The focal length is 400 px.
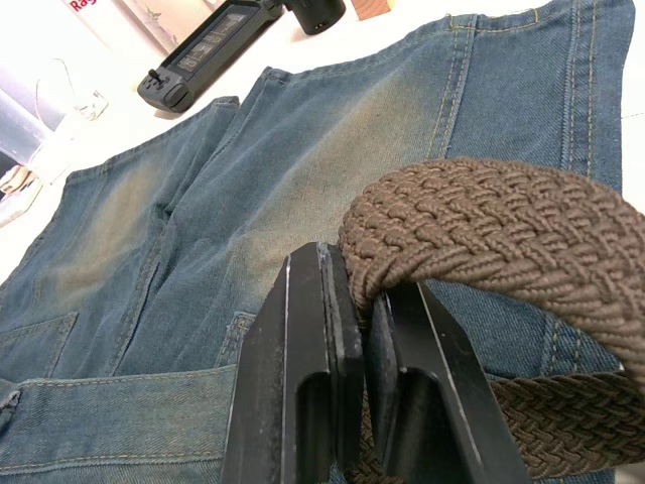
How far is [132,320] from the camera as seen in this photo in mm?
252

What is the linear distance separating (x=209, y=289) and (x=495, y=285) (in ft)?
0.62

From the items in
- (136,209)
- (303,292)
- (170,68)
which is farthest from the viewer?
(170,68)

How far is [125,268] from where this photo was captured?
0.984 feet

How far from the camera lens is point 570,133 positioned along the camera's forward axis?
6.16 inches

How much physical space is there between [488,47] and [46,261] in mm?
439

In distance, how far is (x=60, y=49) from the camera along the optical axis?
65.5 cm

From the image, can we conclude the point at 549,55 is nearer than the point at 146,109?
Yes

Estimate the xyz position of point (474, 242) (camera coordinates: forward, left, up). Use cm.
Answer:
(6.2, -2.4, -0.1)

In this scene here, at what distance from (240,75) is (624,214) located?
1.391 ft

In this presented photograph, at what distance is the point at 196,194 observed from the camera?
1.011 feet

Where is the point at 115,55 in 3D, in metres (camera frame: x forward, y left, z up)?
(0.565, 0.300, 0.261)

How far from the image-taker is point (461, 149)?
186 mm

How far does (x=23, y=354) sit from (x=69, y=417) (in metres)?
0.14

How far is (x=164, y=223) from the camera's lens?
1.023 feet

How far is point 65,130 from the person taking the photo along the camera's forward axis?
2.155 ft

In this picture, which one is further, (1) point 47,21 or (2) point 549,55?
(1) point 47,21

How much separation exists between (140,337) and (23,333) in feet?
0.57

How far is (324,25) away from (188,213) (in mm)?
242

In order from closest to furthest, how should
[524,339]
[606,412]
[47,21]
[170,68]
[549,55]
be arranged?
[606,412] < [524,339] < [549,55] < [170,68] < [47,21]

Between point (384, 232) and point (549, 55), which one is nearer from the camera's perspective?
point (384, 232)

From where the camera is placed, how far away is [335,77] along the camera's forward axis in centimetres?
29.1

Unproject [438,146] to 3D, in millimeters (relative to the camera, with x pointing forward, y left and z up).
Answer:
(196, -58, 45)
